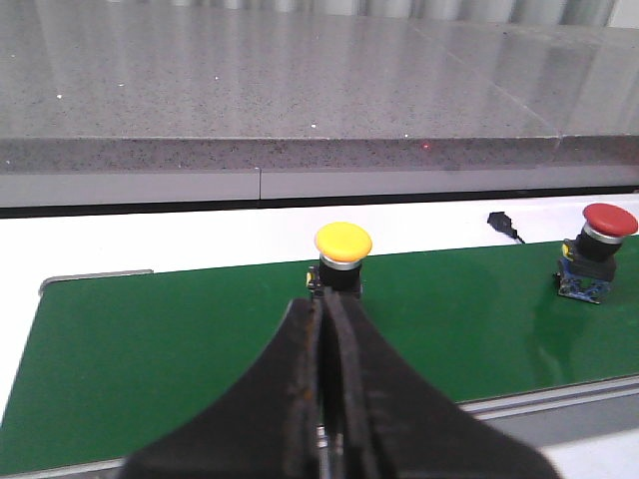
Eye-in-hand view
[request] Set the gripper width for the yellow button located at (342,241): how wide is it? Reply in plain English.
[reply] The width of the yellow button located at (342,241) is 3.8 centimetres.
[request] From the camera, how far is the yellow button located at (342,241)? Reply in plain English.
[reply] The distance between the lens and the yellow button located at (342,241) is 33.4 centimetres.
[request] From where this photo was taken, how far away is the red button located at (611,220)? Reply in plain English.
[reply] From the lens, the red button located at (611,220) is about 36.6 centimetres away.
